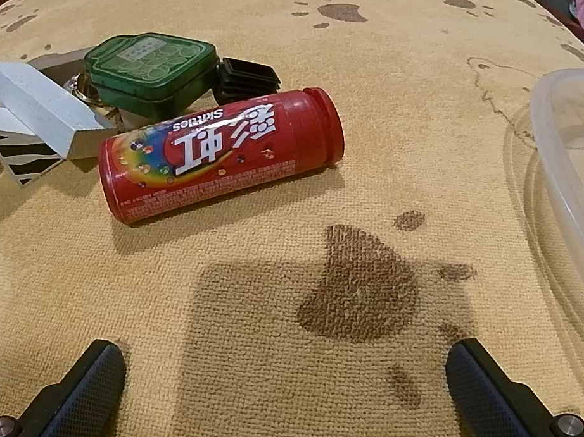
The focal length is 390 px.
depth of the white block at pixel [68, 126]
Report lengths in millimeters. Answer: 142 mm
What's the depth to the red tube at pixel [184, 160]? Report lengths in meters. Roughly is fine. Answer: 0.13 m
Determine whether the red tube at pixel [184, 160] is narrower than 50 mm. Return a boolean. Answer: True
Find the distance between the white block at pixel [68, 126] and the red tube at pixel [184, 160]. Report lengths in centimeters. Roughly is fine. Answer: 6 cm
